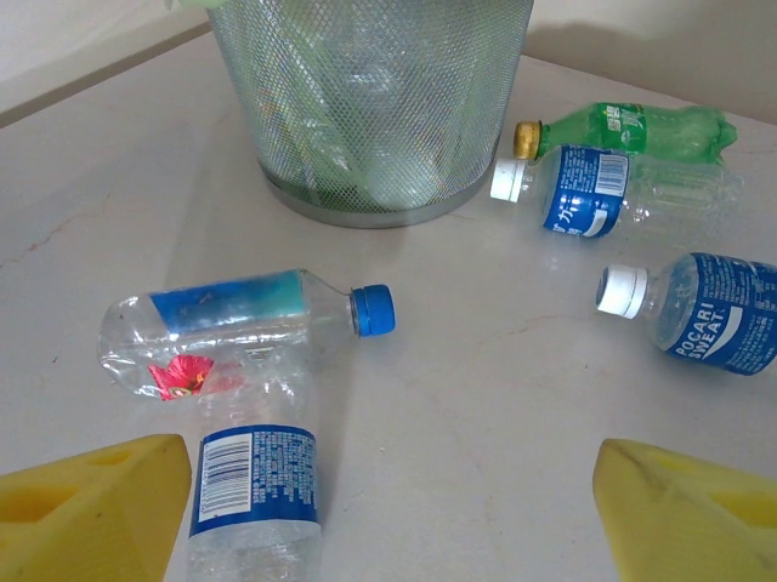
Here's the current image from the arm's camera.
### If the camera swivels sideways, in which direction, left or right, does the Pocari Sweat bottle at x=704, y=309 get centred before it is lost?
right

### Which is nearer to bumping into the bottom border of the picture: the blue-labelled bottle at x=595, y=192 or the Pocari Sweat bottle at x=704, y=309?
the Pocari Sweat bottle

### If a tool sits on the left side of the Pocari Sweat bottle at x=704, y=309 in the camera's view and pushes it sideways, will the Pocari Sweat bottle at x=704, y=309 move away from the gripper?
yes

